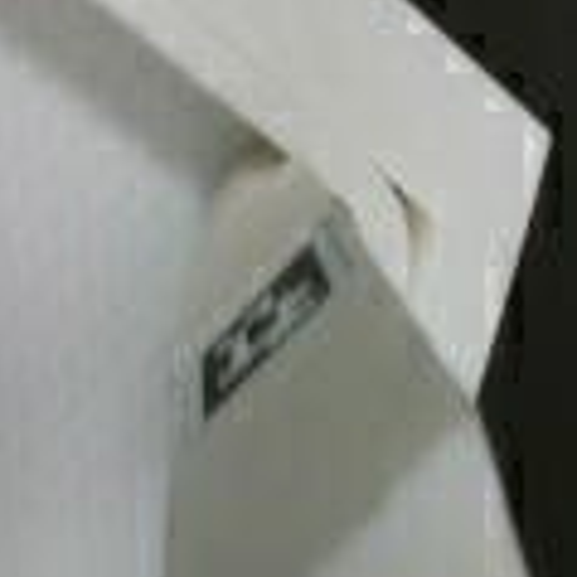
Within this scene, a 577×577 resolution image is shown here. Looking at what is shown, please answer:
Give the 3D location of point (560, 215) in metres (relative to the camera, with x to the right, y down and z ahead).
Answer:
(0.071, -0.011, 0.201)

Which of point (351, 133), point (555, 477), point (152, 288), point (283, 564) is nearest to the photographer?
point (283, 564)

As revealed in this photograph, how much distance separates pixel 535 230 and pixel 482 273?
0.121ft

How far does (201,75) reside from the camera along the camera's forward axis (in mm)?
158

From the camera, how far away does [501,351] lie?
0.668 ft

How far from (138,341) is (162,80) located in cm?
3.7

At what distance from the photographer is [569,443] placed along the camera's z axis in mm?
209

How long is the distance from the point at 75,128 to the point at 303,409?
115 millimetres

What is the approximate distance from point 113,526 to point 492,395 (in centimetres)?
10.1

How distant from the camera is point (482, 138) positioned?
16.7 centimetres

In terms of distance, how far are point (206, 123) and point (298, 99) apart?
0.108 ft

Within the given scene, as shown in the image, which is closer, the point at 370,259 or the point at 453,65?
the point at 370,259

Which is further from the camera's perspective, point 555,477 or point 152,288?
point 555,477

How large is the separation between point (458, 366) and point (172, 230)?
71 mm

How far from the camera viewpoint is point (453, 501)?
0.205 ft

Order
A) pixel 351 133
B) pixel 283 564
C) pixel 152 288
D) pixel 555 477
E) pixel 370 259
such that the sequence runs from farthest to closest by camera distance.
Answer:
pixel 555 477 > pixel 152 288 > pixel 351 133 > pixel 370 259 > pixel 283 564

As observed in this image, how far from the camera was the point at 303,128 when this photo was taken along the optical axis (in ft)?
0.530

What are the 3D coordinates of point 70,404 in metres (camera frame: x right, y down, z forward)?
(-0.054, 0.016, 0.190)

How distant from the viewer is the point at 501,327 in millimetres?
203

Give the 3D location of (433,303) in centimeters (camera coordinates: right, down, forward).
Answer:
(3.3, 0.2, 17.0)

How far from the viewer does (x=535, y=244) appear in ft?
0.659

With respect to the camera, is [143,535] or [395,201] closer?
[395,201]

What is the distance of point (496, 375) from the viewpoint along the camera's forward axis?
20.4 centimetres
